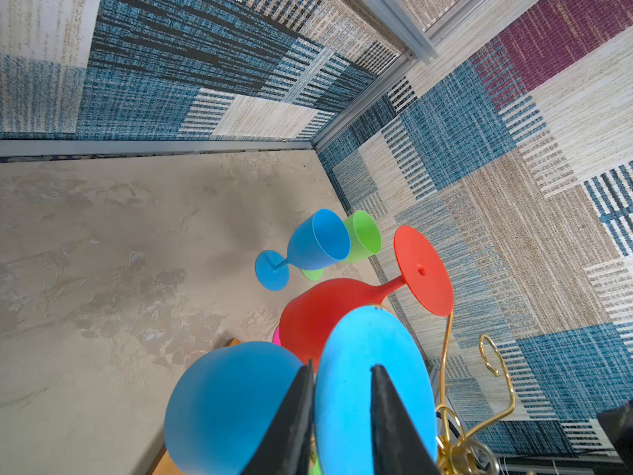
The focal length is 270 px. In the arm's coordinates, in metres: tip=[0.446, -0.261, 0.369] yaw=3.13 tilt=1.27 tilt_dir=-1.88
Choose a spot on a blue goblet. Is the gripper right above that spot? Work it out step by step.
Blue goblet: pixel (311, 241)
Spot straight below the gripper: (332, 384)
Gap right in the picture ≈ 0.120 m, after correcting for the viewing angle (in raw pixels, the point is left of the landing spot)
Gap up in the picture ≈ 0.218 m
Picture right, in the arm's axes = (cos(yaw), sin(yaw)) = (cos(3.13), sin(3.13)) = (-1.000, 0.012)
Picture up, in the arm's axes = (-sin(yaw), cos(yaw)) = (-0.012, -1.000)
Move = gap right × picture right + gap up × picture up = 0.120 × (-1.000, 0.012) + 0.218 × (-0.012, -1.000) = (-0.123, -0.217) m
Goal = tip + move = (0.446, -0.261) + (-0.123, -0.217) = (0.323, -0.478) m
Distance to move = √((-0.123)² + (-0.217)²) = 0.249 m
Lined up (within 0.02 m)? 0.249 ≥ 0.02, so no
